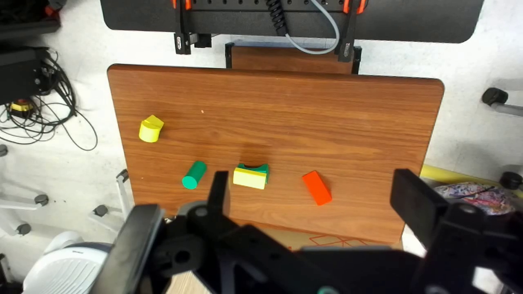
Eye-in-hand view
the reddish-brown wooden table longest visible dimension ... 59.1 centimeters.
